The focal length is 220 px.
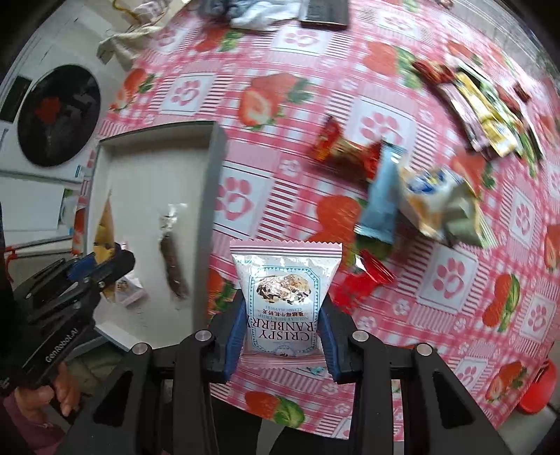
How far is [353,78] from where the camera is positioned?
18.9 centimetres

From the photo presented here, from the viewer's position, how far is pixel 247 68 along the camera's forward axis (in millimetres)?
210

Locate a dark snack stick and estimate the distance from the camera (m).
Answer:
[172,258], 0.207 m

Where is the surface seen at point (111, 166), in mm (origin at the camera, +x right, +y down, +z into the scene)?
(-256, -108, 242)

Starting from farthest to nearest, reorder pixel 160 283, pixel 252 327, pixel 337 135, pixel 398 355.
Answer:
pixel 160 283 > pixel 337 135 > pixel 252 327 > pixel 398 355

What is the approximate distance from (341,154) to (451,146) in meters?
0.149

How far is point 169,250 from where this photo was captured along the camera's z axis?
8.12 inches

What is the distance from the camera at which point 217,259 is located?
221 mm

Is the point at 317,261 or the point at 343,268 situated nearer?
the point at 317,261

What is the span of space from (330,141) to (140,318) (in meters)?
0.316

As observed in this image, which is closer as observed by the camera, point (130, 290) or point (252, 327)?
point (252, 327)

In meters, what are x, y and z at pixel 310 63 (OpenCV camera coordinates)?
(0.039, -0.211, 0.197)

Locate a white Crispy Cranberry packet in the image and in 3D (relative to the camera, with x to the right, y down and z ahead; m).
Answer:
(284,289), at (0.003, 0.026, 0.103)

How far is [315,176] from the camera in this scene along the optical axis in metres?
0.202

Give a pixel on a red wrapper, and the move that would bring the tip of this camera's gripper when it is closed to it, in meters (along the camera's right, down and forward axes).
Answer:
[364, 277], offset (0.077, 0.000, 0.055)

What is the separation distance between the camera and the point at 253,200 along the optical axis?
213 millimetres

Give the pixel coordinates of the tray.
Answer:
(215, 168)

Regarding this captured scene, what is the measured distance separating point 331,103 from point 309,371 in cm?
29.7

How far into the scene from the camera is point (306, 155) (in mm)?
202

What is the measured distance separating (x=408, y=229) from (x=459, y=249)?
0.074 meters

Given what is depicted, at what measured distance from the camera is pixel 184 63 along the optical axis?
0.226 m

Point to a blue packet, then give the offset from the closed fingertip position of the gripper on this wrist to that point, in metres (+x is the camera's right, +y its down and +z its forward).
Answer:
(381, 196), offset (0.092, -0.073, 0.049)
